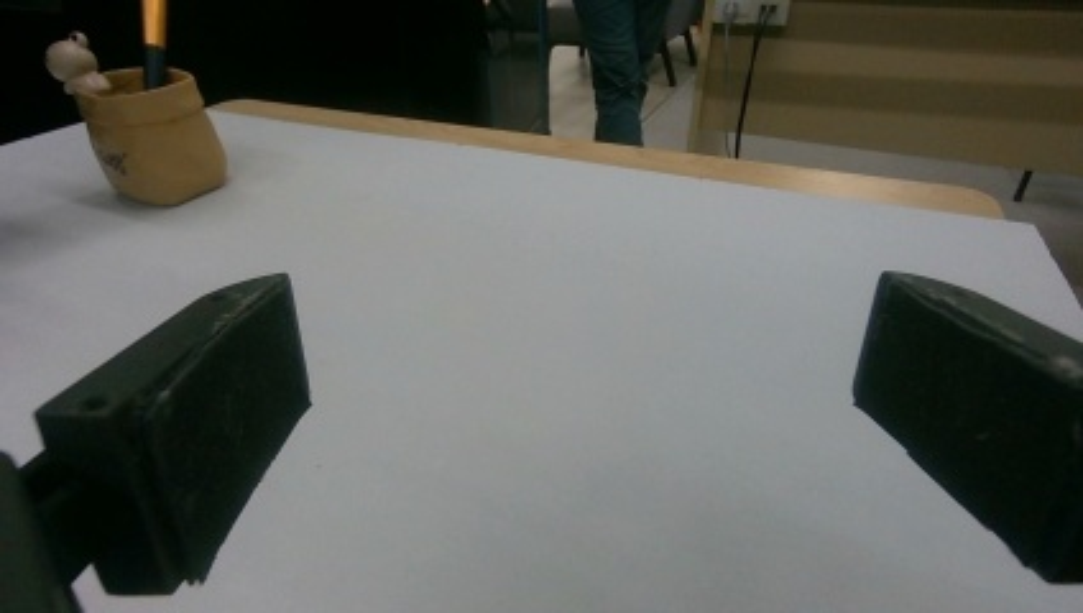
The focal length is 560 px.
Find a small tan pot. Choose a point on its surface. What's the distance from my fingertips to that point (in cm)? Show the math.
Where the fingertips would meet: pixel (584, 338), depth ≈ 11.2 cm
Small tan pot: pixel (157, 144), depth ≈ 36.8 cm
Forward = object depth − fingertip depth = 36.8 − 11.2 = 25.6 cm
Right of the fingertips ≈ -26.5 cm
Down from the fingertips ≈ -11.5 cm
Total distance = √(forward² + right² + down²) = √(25.6² + (-26.5)² + (-11.5)²) = 38.6 cm
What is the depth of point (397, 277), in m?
0.307
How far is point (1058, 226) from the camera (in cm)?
166.3
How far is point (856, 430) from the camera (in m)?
0.207
